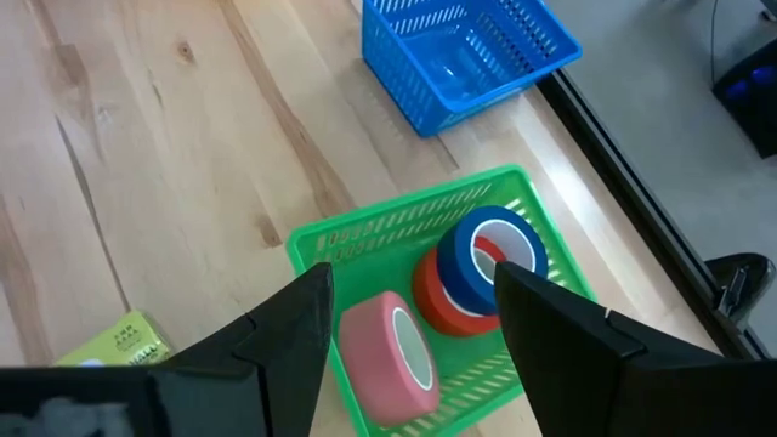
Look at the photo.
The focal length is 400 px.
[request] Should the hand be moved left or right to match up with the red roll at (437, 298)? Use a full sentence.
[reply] For alignment with the red roll at (437, 298), the direction of travel is right.
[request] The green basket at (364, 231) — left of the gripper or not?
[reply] yes
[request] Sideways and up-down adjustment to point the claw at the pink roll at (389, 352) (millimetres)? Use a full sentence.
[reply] In the plane normal to the approach direction, the tool must move to align with the pink roll at (389, 352) by 9 millimetres to the left and 63 millimetres down.
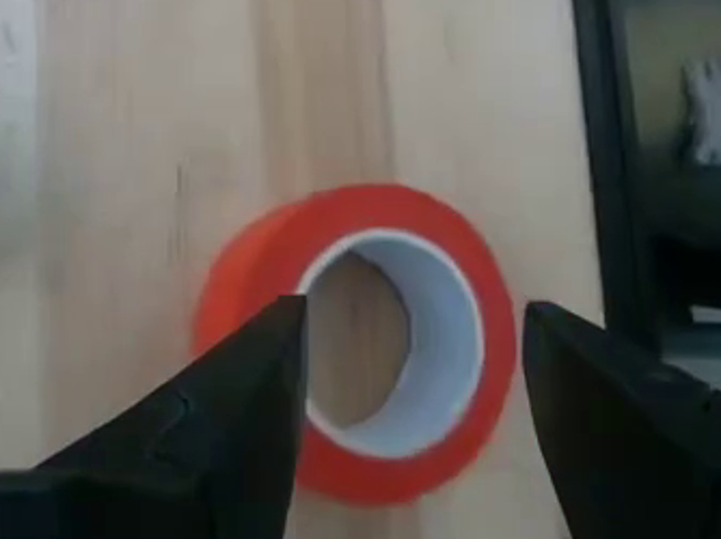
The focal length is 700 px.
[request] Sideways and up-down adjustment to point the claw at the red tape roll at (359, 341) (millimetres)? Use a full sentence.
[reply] In the plane normal to the approach direction, the tool must move to align with the red tape roll at (359, 341) by 9 millimetres to the left and 22 millimetres down.
